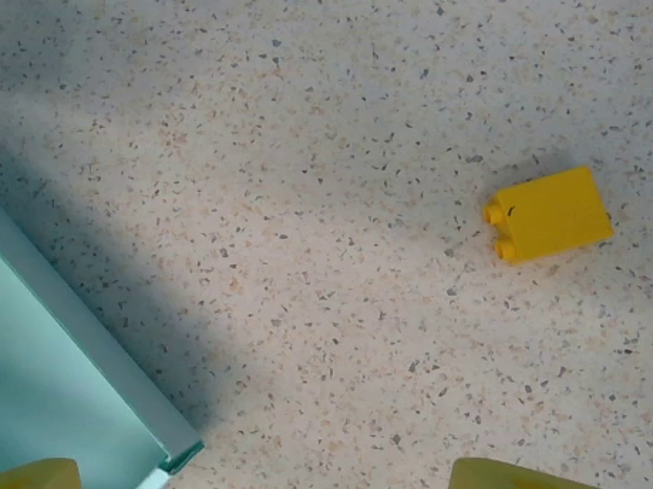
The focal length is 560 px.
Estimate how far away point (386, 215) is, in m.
0.251
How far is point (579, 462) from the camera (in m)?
0.227
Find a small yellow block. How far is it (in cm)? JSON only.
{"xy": [548, 213], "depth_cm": 22.7}
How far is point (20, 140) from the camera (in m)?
0.281
